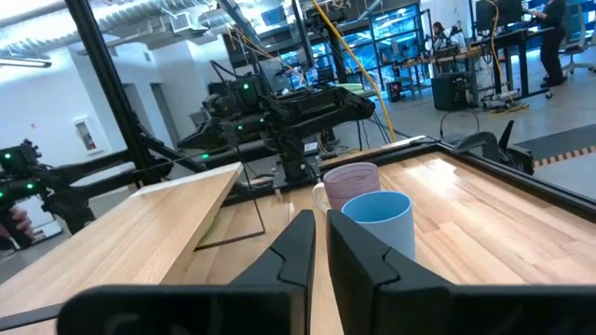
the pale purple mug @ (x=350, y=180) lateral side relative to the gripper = right
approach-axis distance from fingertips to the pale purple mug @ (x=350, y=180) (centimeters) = 30.8
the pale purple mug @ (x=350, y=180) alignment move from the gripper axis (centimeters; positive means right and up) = (6.8, -11.3)
